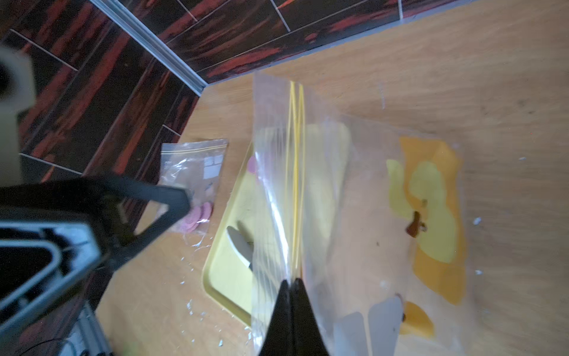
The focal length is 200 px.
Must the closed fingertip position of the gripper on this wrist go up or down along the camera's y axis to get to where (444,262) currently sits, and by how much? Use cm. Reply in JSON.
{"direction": "down", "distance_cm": 2.9}

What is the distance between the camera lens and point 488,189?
20.1 centimetres

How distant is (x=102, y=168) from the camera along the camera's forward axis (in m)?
0.577

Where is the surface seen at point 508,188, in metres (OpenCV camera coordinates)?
(0.214, 0.012, 0.193)

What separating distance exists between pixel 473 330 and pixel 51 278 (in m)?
0.284

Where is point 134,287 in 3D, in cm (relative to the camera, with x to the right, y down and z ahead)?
(-36.5, 24.6, 47.2)

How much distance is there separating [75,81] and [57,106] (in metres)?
0.076

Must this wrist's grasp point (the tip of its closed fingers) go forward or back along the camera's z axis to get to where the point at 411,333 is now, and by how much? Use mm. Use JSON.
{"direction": "forward", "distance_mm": 97}

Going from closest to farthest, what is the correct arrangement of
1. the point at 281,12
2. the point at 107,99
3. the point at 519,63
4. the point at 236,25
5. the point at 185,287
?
the point at 519,63 < the point at 185,287 < the point at 281,12 < the point at 236,25 < the point at 107,99

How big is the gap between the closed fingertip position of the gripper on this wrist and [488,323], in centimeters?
19.5

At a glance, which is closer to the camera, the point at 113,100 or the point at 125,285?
the point at 125,285

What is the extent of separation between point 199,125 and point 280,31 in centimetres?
34.7

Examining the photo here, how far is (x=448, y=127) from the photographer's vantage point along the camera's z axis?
0.243 meters

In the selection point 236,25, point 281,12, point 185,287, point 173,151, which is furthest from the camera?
point 173,151

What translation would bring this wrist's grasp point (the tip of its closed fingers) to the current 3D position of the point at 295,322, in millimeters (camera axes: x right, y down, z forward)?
(2, -3, -25)

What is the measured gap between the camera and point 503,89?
227mm

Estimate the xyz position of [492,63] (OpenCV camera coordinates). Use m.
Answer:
(0.251, -0.130, 0.244)

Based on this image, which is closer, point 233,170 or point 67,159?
point 233,170

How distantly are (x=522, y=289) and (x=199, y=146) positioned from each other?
0.582 meters

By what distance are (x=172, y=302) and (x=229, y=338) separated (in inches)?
6.62

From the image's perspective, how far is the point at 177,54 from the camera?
663 millimetres

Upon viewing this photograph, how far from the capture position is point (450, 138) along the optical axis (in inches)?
9.34

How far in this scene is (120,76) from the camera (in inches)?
23.25

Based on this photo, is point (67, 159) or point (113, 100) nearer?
point (67, 159)

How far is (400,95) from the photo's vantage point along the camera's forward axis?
0.294 meters

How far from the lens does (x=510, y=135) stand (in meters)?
0.208

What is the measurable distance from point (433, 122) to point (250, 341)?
363 mm
